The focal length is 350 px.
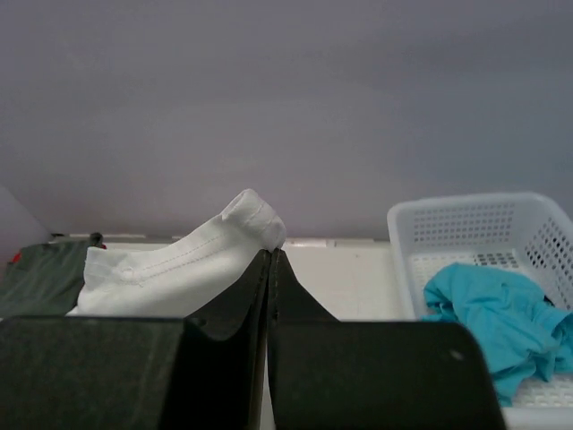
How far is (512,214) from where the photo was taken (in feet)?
1.98

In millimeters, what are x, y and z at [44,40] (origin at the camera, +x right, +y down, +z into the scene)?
(-385, -285, 551)

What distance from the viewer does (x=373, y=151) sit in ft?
1.93

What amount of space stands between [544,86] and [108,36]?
24.87 inches

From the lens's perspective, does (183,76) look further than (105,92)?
No

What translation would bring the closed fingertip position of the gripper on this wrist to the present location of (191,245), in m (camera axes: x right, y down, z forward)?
(-0.044, -0.004, 0.036)

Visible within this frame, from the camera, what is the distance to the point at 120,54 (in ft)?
1.78

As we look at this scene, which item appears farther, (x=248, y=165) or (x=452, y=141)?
(x=248, y=165)

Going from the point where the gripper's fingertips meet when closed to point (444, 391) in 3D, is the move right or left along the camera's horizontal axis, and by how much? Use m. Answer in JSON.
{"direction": "right", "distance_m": 0.020}

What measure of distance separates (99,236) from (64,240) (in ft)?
0.71

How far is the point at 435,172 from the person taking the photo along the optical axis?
1.948 ft

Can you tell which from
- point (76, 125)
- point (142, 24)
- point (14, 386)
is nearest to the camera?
point (14, 386)

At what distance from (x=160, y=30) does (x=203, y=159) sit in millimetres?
226

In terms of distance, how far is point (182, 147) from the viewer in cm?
65.2

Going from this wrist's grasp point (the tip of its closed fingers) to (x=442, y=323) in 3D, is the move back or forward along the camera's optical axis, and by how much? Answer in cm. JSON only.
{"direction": "back", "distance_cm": 11.4}

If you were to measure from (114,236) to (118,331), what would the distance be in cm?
94.3

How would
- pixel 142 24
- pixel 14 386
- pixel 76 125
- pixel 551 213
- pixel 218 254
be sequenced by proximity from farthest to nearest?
pixel 76 125 > pixel 551 213 > pixel 142 24 > pixel 218 254 > pixel 14 386

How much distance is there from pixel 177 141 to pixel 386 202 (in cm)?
40.3

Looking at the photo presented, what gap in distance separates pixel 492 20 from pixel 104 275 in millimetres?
510

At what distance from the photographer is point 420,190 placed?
2.049 feet

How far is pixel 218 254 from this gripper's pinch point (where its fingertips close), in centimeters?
4.0

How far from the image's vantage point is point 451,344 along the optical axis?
3.3 cm

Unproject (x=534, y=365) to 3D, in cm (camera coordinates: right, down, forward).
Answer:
(31.1, 18.3, 43.5)

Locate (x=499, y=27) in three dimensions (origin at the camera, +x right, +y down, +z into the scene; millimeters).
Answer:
(265, -241, 433)

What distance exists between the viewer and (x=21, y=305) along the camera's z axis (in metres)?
0.69

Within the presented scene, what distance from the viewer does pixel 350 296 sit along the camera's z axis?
617mm
